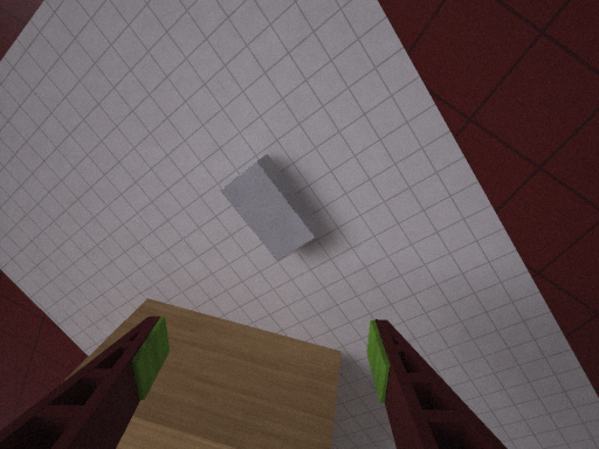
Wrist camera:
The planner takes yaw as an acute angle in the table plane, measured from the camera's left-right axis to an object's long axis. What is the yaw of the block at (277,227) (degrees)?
52°
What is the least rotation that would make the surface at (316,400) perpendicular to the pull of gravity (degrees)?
90°
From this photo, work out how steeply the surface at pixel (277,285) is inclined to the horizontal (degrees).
0°
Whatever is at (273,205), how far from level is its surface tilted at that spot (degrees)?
0°
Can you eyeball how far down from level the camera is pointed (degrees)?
65°
